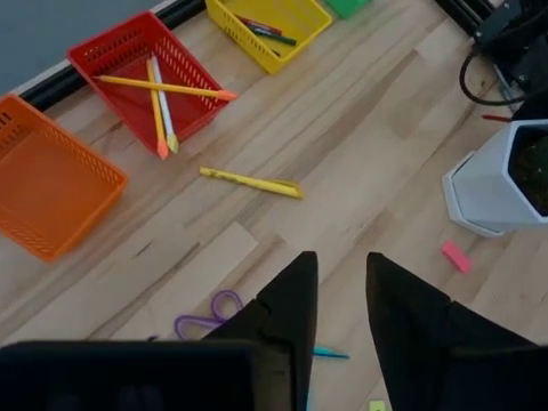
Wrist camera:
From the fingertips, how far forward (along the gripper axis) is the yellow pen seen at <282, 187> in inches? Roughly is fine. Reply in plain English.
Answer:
15 in along the approach axis.
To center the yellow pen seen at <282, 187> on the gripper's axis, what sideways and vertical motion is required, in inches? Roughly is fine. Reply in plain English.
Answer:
Shift 2 in left and 3 in down.
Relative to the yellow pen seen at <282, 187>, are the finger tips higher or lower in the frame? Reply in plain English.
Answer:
The finger tips are lower in the frame.
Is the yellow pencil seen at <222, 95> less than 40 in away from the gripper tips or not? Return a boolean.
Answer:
true
